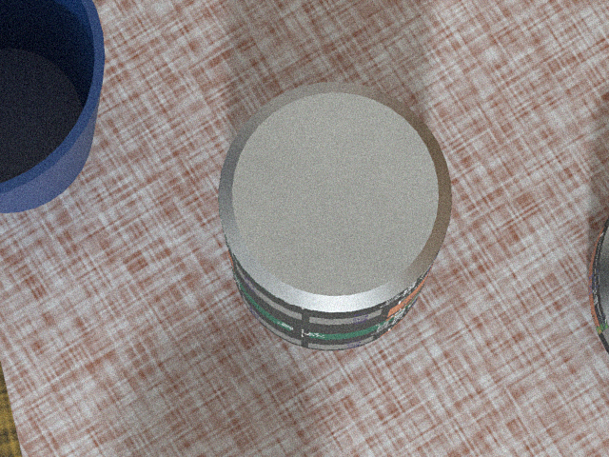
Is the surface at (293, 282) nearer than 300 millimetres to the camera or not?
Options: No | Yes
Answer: No
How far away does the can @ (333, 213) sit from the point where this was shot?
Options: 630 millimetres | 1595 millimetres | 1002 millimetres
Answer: 630 millimetres
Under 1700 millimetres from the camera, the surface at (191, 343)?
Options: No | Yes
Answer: Yes
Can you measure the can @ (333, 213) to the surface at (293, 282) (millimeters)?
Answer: 22 millimetres
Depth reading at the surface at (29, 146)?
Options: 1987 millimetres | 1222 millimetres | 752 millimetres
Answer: 752 millimetres
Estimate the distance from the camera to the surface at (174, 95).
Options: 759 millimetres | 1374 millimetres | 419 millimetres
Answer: 759 millimetres
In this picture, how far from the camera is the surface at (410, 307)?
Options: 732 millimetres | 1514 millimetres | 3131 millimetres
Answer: 732 millimetres
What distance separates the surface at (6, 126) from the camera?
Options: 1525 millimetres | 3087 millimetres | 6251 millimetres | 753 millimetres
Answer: 753 millimetres
